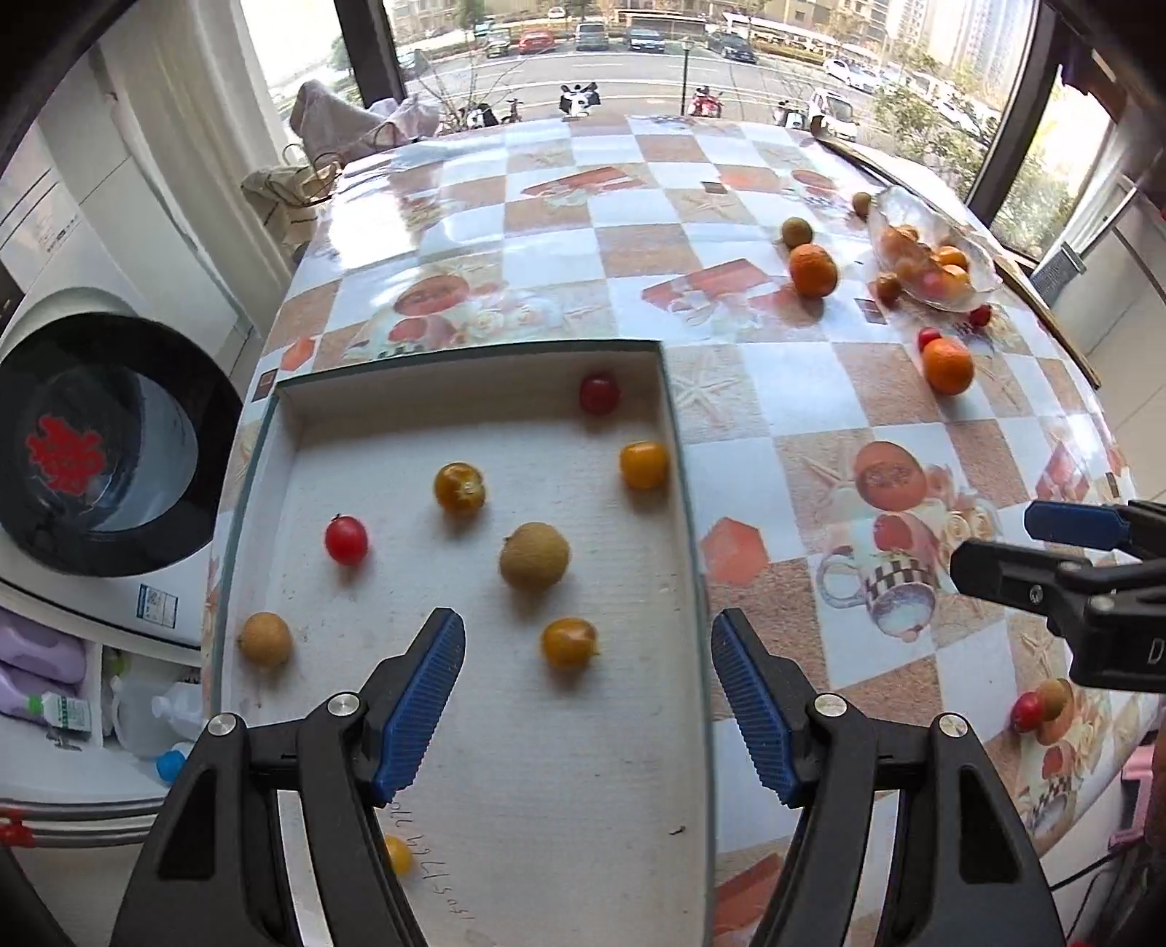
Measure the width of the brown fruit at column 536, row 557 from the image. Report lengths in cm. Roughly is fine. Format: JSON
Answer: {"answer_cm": 3}
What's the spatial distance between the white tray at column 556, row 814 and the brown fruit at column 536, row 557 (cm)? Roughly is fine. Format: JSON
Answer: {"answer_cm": 10}
